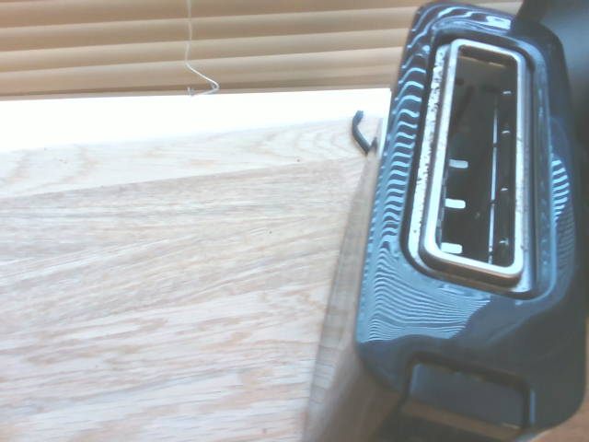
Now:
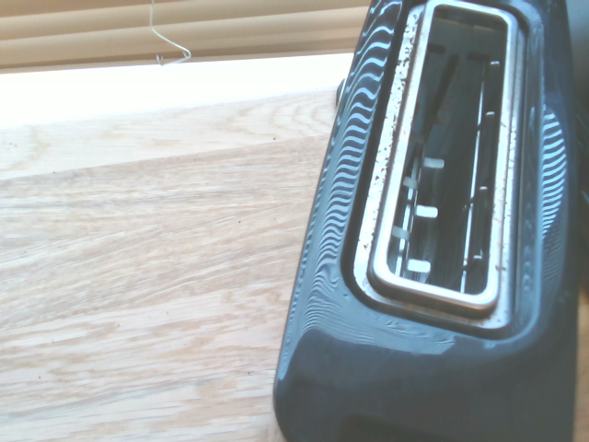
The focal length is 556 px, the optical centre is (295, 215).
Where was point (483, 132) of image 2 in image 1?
[500, 147]
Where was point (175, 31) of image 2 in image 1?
[206, 66]
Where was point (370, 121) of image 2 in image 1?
[414, 134]
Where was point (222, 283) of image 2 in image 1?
[257, 285]
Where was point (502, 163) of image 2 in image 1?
[520, 169]
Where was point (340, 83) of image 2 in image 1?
[355, 114]
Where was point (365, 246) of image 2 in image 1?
[415, 231]
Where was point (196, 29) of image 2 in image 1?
[226, 63]
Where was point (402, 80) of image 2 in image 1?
[435, 104]
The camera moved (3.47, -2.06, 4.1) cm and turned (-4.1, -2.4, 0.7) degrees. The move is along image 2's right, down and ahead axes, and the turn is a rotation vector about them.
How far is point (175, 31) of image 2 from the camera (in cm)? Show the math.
In image 1: (206, 66)
Lens distortion: small
Without the rotation = (206, 66) rotated by (4.1, 2.4, -0.7) degrees = (226, 24)
Shift in x = 226 - 175 = 51 px
Pixels from centre = 226 - 295 = -69 px
Depth = (focal length · move right - pixels from centre · move ahead) / shift = (556 · 3.47 - (-69) · 4.1) / 51 = (1929.32 - (-282.9)) / 51 = 2212.22 / 51 = 43.4 cm
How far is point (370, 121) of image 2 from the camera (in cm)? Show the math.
In image 1: (414, 134)
Lens distortion: small
Without the rotation = (414, 134) rotated by (4.1, 2.4, -0.7) degrees = (439, 90)
Shift in x = 439 - 370 = 69 px
Pixels from centre = 439 - 295 = 144 px
Depth = (focal length · move right - pixels from centre · move ahead) / shift = (556 · 3.47 - 144 · 4.1) / 69 = (1929.32 - 590.4) / 69 = 1338.92 / 69 = 19.4 cm
